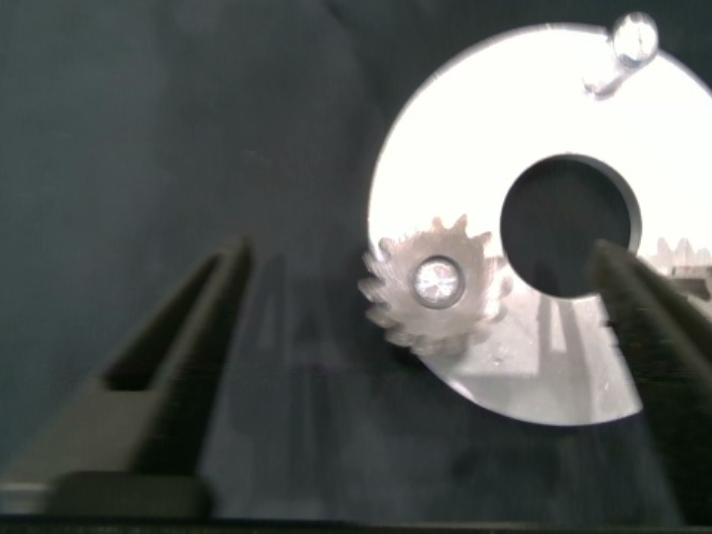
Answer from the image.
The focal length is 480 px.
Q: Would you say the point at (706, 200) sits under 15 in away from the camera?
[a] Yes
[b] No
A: a
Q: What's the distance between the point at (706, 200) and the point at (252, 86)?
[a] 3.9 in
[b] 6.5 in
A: b
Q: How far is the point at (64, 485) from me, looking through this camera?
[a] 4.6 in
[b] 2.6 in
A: b
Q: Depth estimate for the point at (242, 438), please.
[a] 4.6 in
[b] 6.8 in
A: b
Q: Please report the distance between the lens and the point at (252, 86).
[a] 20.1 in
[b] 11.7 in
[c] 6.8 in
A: c
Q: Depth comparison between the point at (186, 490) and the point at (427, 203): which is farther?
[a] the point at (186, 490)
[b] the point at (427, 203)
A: b
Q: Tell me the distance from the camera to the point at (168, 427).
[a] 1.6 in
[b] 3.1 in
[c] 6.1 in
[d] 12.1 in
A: b
